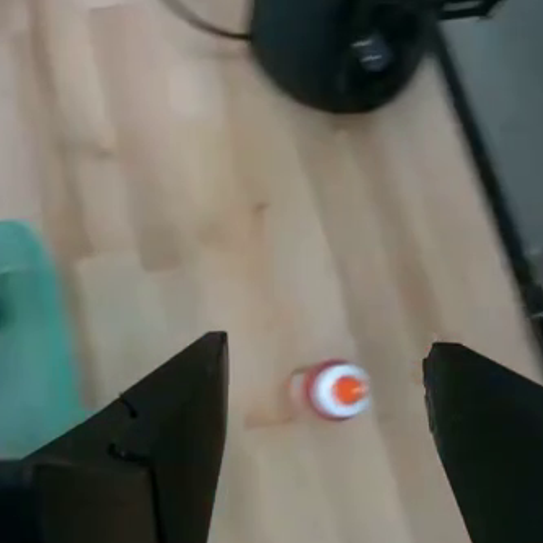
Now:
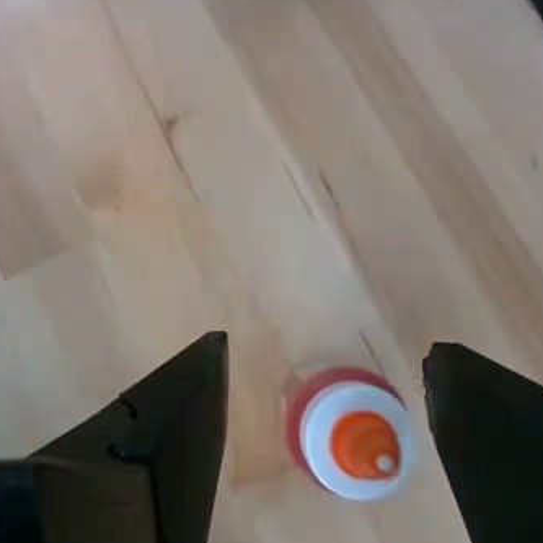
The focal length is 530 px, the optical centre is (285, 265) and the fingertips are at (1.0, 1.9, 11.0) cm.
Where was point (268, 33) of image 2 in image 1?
[329, 170]
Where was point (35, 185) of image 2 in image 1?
[173, 223]
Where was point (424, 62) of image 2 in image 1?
[413, 209]
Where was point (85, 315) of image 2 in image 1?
[186, 306]
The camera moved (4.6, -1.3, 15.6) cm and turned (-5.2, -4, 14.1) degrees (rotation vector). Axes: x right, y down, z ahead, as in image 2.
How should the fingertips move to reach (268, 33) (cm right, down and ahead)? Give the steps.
Match in image 1: (329, 170)
Lens distortion: small
With the camera's turn undone = (329, 170) rotated by (5.2, 4, -14.1) degrees = (336, 106)
Parallax in y = 106 - 33 = 73 px
Pixels from centre = 106 - 265 = -159 px
Depth = (focal length · move down - pixels from centre · move ahead) / parallax = (530 · (-1.3) - (-159) · 15.6) / 73 = (-689 - (-2480.4)) / 73 = 1791.4 / 73 = 24.5 cm
Right of the camera = (x - centre x) · depth / focal length = (268 - 285) · 24.5 / 530 = -0.8 cm
Down from the camera = (y - centre y) · depth / focal length = (33 - 265) · 24.5 / 530 = -10.7 cm
From the fingertips = (right, down, depth) - fingertips = (-0.8, -10.7, 24.5) - (1.0, 1.9, 11.0) = (-1.8, -12.6, 13.5) cm
Between the fingers? no
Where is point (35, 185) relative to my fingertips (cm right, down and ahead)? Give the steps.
Match in image 1: (173, 223)
Lens distortion: small
With the camera's turn undone = (173, 223) rotated by (5.2, 4, -14.1) degrees = (197, 200)
Parallax in x = 197 - 35 = 162 px
Pixels from centre = 197 - 285 = -88 px
Depth = (focal length · move right - pixels from centre · move ahead) / parallax = (530 · 4.6 - (-88) · 15.6) / 162 = (2438 - (-1372.8)) / 162 = 3810.8 / 162 = 23.5 cm
Right of the camera = (x - centre x) · depth / focal length = (35 - 285) · 23.5 / 530 = -11.1 cm
Down from the camera = (y - centre y) · depth / focal length = (185 - 265) · 23.5 / 530 = -3.5 cm
From the fingertips = (right, down, depth) - fingertips = (-11.1, -3.5, 23.5) - (1.0, 1.9, 11.0) = (-12.1, -5.4, 12.5) cm
Between the fingers? no
